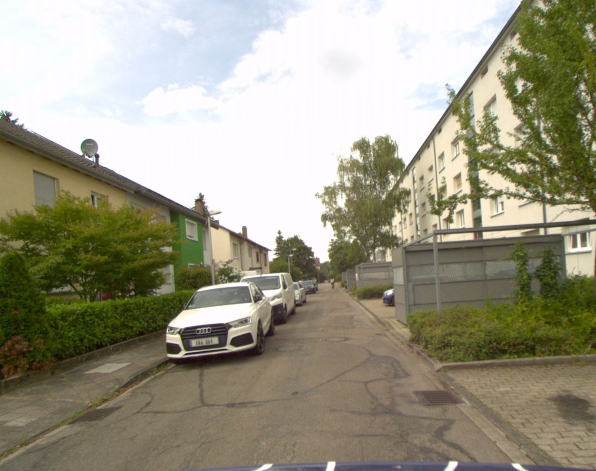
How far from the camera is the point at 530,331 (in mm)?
5697

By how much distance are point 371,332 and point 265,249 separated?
129ft

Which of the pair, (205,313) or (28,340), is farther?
(205,313)

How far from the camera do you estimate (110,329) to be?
8.40 metres

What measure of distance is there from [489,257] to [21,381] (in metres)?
10.4

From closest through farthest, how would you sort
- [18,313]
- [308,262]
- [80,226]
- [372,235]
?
[18,313] < [80,226] < [372,235] < [308,262]

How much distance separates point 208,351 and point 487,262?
7.52 m

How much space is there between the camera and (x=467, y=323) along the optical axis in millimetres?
6323

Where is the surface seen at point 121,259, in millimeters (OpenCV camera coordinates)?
(-4347, 653, 9478)

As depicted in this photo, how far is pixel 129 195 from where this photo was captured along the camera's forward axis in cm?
1736

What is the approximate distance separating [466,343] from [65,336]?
740 centimetres

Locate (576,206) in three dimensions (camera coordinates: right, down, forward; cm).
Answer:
(434, -45, 527)

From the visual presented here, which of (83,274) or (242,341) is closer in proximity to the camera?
(242,341)

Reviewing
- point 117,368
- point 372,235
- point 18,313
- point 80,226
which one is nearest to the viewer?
point 18,313

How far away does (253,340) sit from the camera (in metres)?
6.93

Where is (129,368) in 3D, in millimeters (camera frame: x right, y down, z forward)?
(-3387, 2732, 7380)

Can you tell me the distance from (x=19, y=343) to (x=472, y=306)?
9.82m

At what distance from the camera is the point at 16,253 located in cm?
948

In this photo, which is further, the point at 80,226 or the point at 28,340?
the point at 80,226

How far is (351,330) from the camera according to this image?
10.6 meters

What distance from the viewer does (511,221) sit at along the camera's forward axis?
19.4 metres

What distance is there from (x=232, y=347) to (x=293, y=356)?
4.94 feet

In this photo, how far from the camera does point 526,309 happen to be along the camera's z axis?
6.23 meters
